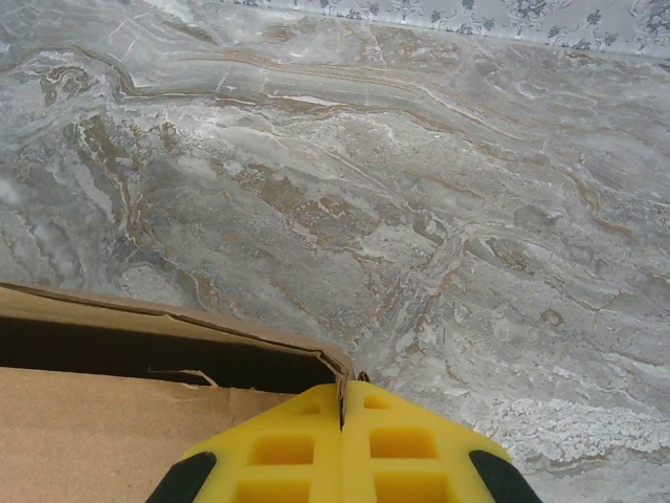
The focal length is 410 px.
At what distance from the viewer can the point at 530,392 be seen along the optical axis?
262 millimetres

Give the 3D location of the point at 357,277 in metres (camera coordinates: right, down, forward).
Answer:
(0.015, 0.018, 0.297)

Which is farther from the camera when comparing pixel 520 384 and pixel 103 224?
pixel 103 224

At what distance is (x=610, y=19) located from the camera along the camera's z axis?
375mm

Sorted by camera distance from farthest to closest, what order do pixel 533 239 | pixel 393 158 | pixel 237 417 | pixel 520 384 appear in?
1. pixel 393 158
2. pixel 533 239
3. pixel 520 384
4. pixel 237 417

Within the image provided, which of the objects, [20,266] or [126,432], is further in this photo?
[20,266]

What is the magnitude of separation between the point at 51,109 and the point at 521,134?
1.371 feet

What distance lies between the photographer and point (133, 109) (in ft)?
1.200

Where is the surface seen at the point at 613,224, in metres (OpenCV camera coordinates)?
(0.211, -0.021, 0.308)

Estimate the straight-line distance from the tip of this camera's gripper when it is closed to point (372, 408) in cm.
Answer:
1.6

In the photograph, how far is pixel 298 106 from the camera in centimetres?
36.3

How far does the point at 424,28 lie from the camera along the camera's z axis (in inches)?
15.73

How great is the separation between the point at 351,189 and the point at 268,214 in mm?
68

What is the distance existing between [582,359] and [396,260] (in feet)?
0.460

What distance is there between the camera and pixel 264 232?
0.313 metres

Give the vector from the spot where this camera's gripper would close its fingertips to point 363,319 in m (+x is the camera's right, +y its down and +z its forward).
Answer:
(0.018, 0.011, 0.191)

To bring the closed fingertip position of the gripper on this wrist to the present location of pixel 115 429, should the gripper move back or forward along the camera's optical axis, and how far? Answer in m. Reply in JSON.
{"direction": "forward", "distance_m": 0.035}

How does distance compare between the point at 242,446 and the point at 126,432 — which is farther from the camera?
the point at 126,432

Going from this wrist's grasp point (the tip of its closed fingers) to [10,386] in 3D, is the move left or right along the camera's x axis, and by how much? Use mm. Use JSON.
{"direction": "left", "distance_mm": 106}

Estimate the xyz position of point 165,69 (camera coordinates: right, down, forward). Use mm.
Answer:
(-162, -173, 385)

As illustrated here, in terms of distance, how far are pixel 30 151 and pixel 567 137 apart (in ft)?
1.507

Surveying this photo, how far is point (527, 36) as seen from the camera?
40.6cm

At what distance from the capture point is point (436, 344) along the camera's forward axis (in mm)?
276

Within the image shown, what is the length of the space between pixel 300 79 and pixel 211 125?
0.092 meters

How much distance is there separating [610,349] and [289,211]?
246mm

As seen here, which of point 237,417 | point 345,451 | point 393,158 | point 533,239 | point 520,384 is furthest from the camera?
point 393,158

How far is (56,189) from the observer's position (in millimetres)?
333
